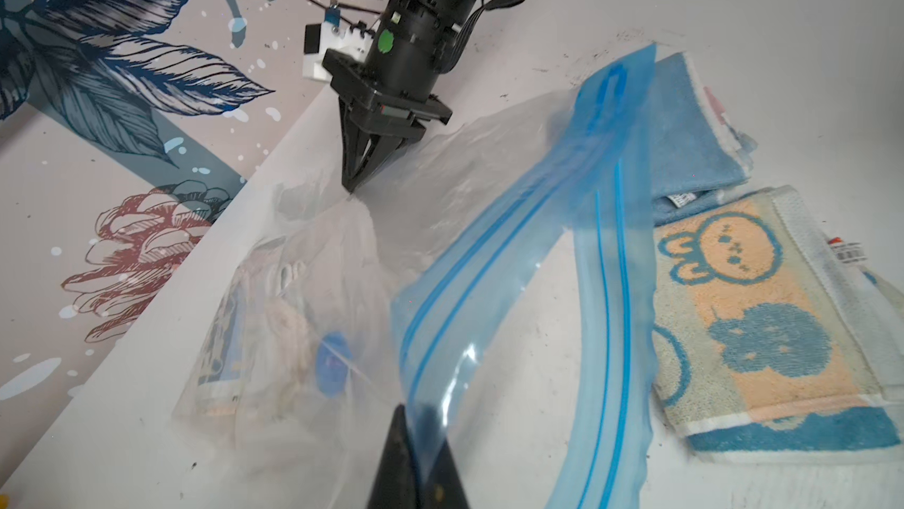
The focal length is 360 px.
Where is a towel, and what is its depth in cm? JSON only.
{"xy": [780, 351], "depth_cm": 21.9}
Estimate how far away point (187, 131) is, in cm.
53.5
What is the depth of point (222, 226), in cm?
55.2
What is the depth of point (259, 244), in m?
0.488
